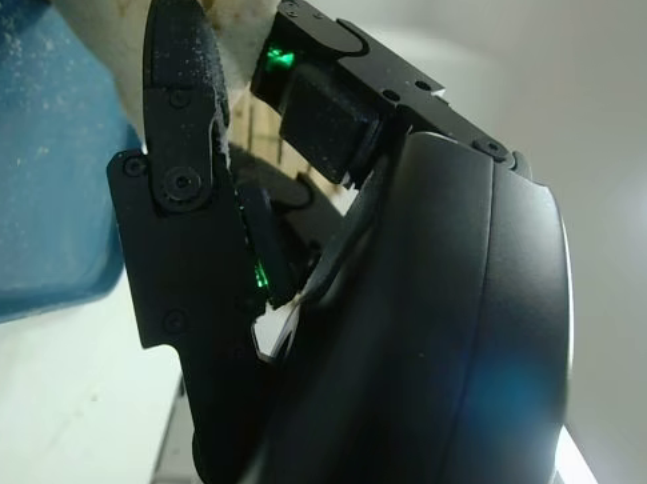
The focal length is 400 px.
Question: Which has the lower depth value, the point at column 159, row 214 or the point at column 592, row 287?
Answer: The point at column 159, row 214

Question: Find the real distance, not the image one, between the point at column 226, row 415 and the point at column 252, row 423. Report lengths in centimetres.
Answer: 0.5 cm

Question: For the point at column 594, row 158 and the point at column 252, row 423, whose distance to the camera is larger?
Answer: The point at column 594, row 158

